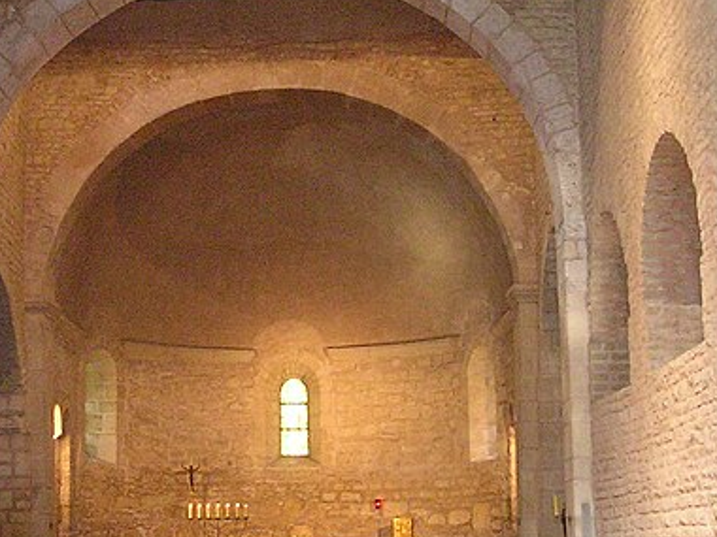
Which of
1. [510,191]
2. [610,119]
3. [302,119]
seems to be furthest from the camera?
[302,119]

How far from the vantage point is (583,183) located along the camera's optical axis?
15.1 metres

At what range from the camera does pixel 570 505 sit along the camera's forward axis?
49.3ft

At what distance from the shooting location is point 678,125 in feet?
36.7

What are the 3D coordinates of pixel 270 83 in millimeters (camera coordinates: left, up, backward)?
(1143, 2412, -20290)

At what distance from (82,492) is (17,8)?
993 centimetres

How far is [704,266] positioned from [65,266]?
1277 centimetres

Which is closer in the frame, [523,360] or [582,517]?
[582,517]

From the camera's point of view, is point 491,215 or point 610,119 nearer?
point 610,119

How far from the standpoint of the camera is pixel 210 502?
2449 centimetres

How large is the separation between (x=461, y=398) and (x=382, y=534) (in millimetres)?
2466

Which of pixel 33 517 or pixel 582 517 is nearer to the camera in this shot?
pixel 582 517

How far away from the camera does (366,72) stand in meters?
20.1

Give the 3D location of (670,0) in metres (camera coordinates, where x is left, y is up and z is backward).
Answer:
(-2.21, 1.91, -11.30)

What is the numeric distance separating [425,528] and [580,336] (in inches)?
397

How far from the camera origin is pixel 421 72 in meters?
20.0

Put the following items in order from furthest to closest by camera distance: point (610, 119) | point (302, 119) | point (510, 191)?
point (302, 119) > point (510, 191) > point (610, 119)

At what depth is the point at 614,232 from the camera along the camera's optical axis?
14.3m

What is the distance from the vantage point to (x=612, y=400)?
45.9ft

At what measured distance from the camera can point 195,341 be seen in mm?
25383

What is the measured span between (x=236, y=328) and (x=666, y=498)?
14321 millimetres

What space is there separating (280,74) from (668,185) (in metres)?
8.93

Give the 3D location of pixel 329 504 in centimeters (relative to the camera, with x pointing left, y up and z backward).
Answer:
(47, -373, -2478)
